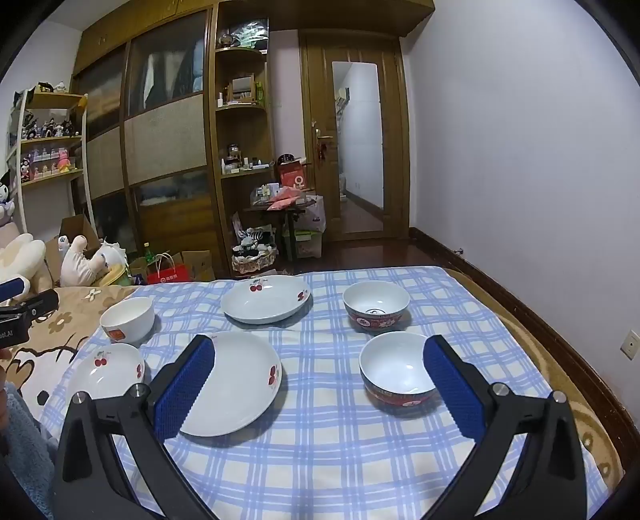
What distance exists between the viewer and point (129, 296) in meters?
0.54

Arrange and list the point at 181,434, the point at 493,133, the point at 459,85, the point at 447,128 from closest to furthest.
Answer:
the point at 181,434
the point at 493,133
the point at 459,85
the point at 447,128

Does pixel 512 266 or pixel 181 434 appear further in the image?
pixel 512 266

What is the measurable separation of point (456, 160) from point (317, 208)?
40.55 inches

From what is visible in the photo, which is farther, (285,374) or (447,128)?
(447,128)

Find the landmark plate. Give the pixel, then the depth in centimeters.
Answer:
[236, 384], 30.2 centimeters

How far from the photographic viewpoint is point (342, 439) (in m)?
0.22

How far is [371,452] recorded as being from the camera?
0.652ft

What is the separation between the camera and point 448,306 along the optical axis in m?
0.43

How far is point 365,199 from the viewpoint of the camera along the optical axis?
213.4 cm

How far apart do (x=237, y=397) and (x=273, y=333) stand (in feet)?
0.41

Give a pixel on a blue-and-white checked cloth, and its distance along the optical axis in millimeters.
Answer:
(320,440), 223 millimeters

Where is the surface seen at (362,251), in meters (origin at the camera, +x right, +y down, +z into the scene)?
(0.351, -0.113, 2.006)

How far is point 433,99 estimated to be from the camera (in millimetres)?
1402

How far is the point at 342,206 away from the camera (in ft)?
7.03

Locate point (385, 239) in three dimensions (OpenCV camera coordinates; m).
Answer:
(0.619, -0.245, 2.254)

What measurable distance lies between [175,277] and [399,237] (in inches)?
75.11

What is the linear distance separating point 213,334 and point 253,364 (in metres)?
0.10

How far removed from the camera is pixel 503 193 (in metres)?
1.00
